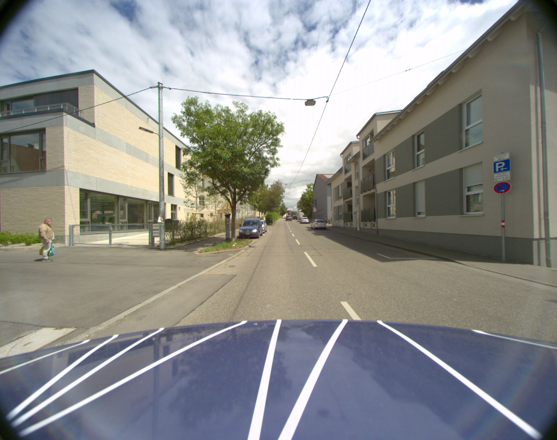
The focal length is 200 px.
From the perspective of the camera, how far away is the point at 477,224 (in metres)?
8.02

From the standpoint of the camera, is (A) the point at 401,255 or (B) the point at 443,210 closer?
(A) the point at 401,255

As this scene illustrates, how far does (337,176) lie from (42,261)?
2860 cm

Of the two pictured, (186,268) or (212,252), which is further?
(212,252)

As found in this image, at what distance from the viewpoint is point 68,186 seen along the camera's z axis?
1172 cm

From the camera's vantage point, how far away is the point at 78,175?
1234 centimetres

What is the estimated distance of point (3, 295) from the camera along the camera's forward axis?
4.57 meters

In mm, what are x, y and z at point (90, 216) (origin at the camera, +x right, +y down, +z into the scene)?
(-12906, -397, 13344)

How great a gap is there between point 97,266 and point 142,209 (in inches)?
674

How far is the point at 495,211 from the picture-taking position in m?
7.32

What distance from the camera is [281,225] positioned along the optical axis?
125ft

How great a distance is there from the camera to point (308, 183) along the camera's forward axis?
241ft

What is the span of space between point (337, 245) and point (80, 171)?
17122 mm

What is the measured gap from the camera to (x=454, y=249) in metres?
9.12

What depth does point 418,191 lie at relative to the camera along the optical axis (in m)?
11.7

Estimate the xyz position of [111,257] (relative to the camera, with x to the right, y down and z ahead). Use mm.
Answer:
(-7647, 1615, 8897)

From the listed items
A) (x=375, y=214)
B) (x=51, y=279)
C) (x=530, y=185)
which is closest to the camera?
(x=51, y=279)

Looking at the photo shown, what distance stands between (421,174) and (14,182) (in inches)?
965

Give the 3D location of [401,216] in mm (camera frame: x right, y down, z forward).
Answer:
(8244, -413, 13180)

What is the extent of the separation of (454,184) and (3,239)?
76.1ft

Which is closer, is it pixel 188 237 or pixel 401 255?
pixel 401 255

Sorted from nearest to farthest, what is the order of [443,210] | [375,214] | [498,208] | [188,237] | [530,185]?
[530,185] < [498,208] < [443,210] < [188,237] < [375,214]

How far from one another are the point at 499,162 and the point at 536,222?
2262 millimetres
